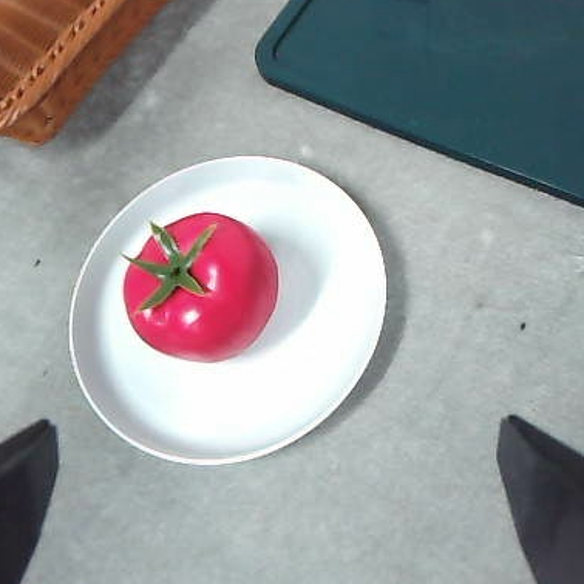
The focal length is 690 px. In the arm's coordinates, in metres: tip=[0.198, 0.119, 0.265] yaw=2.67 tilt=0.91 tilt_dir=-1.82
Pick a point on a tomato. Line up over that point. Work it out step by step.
Tomato: pixel (206, 286)
Spot straight below the gripper: (416, 579)
Error right in the image ~ -0.085 m
Error up in the image ~ 0.129 m
Image right, in the arm's axes = (cos(yaw), sin(yaw)) = (cos(2.67), sin(2.67)) = (-0.891, 0.454)
Image up, in the arm's axes = (-sin(yaw), cos(yaw)) = (-0.454, -0.891)
Move = error right * image right + error up * image up = -0.085 * (-0.891, 0.454) + 0.129 * (-0.454, -0.891) = (0.017, -0.154) m
Target = tip + move = (0.198, 0.119) + (0.017, -0.154) = (0.215, -0.035) m
Distance to move = sqrt(0.017**2 + (-0.154)**2) = 0.155 m
Already lined up (within 0.02 m)? 0.155 >= 0.02, so no
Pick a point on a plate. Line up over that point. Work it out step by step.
Plate: pixel (322, 346)
Spot straight below the gripper: (416, 579)
Error right in the image ~ -0.039 m
Error up in the image ~ 0.116 m
Image right, in the arm's axes = (cos(yaw), sin(yaw)) = (cos(2.67), sin(2.67)) = (-0.891, 0.454)
Image up, in the arm's axes = (-sin(yaw), cos(yaw)) = (-0.454, -0.891)
Move = error right * image right + error up * image up = -0.039 * (-0.891, 0.454) + 0.116 * (-0.454, -0.891) = (-0.018, -0.121) m
Target = tip + move = (0.198, 0.119) + (-0.018, -0.121) = (0.180, -0.002) m
Distance to move = sqrt((-0.018)**2 + (-0.121)**2) = 0.122 m
Already lined up (within 0.02 m)? 0.122 >= 0.02, so no
